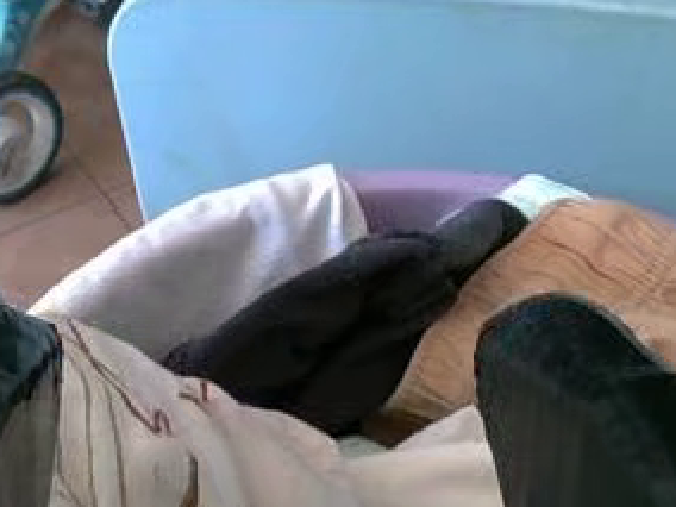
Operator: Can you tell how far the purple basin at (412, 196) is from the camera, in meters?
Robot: 0.364 m
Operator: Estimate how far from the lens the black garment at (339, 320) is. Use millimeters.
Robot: 273 mm
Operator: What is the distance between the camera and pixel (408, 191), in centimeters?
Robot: 36.4 cm
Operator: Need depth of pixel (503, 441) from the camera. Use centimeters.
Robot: 10.3 cm
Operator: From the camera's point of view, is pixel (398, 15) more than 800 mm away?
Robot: No
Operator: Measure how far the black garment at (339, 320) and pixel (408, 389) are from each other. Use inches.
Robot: 1.1 in
